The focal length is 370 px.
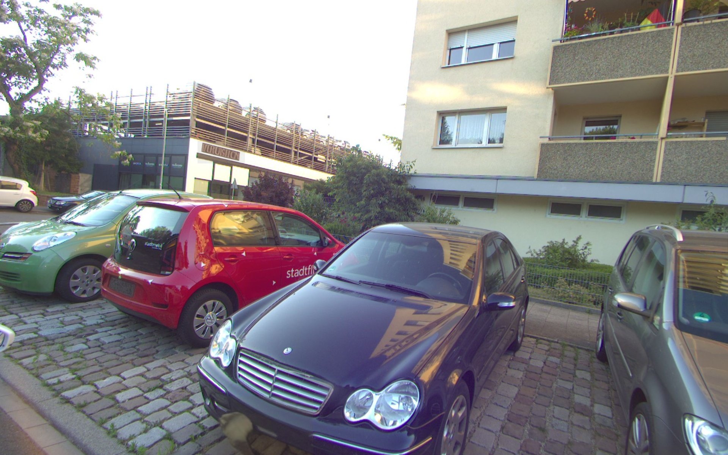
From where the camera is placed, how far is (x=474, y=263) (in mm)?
3189

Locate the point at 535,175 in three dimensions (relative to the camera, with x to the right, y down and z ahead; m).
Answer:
(5.19, -1.82, 11.43)

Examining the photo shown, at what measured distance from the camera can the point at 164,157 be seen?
29049 millimetres

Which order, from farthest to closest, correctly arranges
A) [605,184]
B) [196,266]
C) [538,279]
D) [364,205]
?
[364,205] → [605,184] → [538,279] → [196,266]

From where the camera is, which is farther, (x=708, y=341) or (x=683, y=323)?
(x=683, y=323)

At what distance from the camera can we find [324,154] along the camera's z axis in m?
40.8

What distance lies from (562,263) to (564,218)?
9.52 ft

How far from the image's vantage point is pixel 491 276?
125 inches

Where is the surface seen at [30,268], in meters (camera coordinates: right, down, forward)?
(-4.12, 0.36, 4.60)

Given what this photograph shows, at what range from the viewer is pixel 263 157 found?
33.3 m

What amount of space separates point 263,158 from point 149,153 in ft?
28.9

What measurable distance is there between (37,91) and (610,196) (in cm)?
2773

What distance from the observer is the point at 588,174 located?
10.4 metres

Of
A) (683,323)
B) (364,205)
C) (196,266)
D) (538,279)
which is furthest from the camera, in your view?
(364,205)

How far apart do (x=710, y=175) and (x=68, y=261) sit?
42.4ft

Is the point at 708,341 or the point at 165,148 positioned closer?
the point at 708,341

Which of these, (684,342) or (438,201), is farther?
(438,201)

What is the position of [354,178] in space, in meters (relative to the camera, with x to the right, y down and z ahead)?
(-0.39, -2.03, 13.25)

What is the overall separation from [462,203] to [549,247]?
3.95 meters

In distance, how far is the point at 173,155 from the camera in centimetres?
2861

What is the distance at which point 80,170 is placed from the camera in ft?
99.8

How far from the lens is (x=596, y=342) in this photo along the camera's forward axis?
510 cm

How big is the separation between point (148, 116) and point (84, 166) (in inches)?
255
